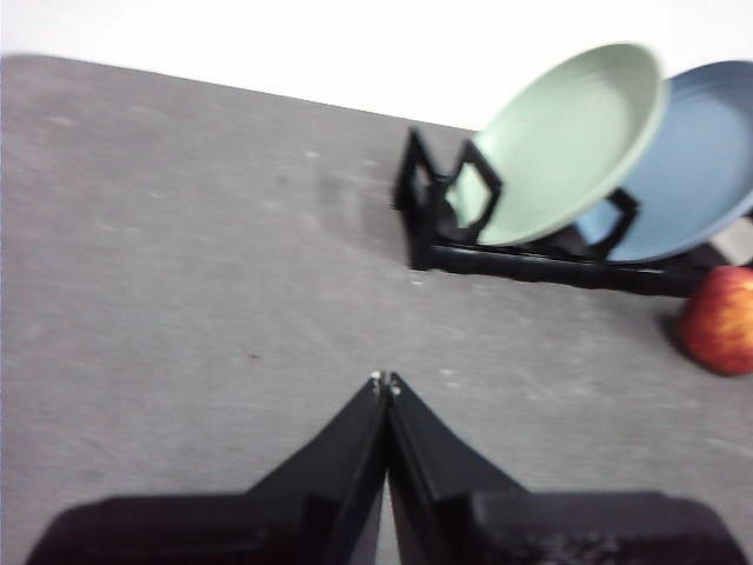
> how far ahead of the gripper tips is the green plate at (562,144) along its axis
Give it in millimetres. A rough figure will do. Tell me briefly.
356 mm in the pointing direction.
> The gripper needs to line up with the blue plate at (691,181); what side-to-side move does that take? Give it in millimetres. A rough figure will do. Tell me briefly.
That's 258 mm right.
> Camera frame question: should the TCP go up or down to point at the green plate at (562,144)? Tell me briefly.
Camera frame says up.
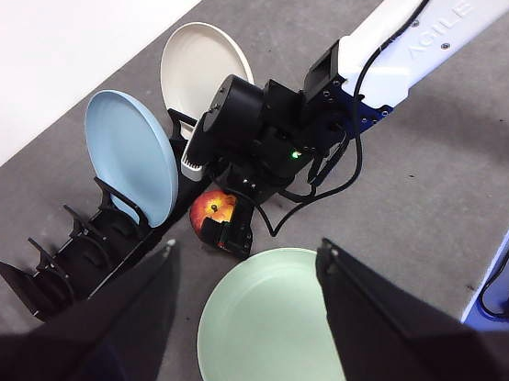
> how far ahead of the gripper tips is the green plate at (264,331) along its axis
Give it in millimetres. A rough figure will do. Tell me briefly.
276 mm in the pointing direction.
> The gripper needs to line up with the green plate; what side-to-side move does that take? Give it in millimetres. A rough figure will do. Tell me briefly.
That's 17 mm right.
> Camera frame question: should the TCP go up or down to point at the green plate? Tell me briefly.
Camera frame says down.
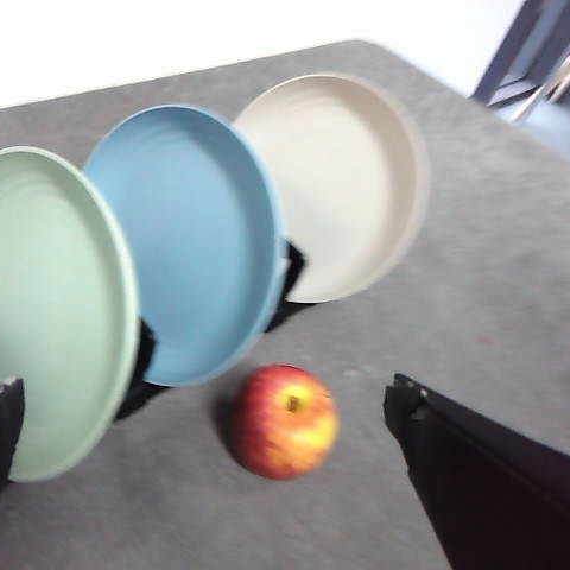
> how far ahead of the gripper tips is the blue plate at (190,195) along its axis
Give it in millimetres. A rough figure will do. Tell me briefly.
289 mm in the pointing direction.
> The gripper needs to line up with the apple; what side-to-side move does that take? Give it in millimetres. A rough figure will do. Tell me briefly.
That's 51 mm right.
> Camera frame question: should the TCP go up or down to point at the apple? Tell me briefly.
Camera frame says down.
